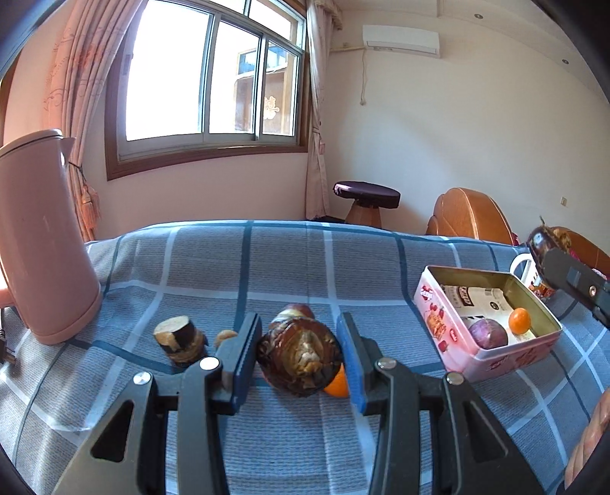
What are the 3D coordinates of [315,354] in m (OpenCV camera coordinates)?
(0.007, 0.041, 0.095)

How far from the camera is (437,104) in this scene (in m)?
1.63

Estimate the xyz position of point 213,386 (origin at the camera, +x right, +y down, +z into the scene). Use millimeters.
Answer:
(-30, 44, 69)

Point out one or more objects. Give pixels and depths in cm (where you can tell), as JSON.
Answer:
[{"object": "dark brown husked fruit", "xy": [299, 352], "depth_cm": 9.6}, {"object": "small orange", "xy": [338, 382]}, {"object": "stool", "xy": [366, 197], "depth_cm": 183.8}, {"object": "tin", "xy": [507, 358]}, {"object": "pink kettle", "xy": [42, 243]}, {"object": "purple fruit", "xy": [488, 333], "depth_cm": 15.6}]

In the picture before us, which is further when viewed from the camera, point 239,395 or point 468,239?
point 468,239

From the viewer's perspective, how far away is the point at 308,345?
0.323 feet

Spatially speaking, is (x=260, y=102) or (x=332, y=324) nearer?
(x=332, y=324)

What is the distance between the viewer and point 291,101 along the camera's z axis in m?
1.83

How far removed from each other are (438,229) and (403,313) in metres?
1.77

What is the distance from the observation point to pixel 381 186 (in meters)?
2.09

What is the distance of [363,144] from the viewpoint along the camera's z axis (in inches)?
85.28

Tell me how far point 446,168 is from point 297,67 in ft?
5.80

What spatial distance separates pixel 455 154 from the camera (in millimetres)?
1775

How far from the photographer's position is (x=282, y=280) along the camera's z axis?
0.906ft

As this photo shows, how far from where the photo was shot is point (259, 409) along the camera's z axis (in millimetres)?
149

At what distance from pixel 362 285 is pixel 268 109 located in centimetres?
190.2

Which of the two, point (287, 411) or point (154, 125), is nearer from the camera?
point (287, 411)

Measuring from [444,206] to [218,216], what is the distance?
1670 mm
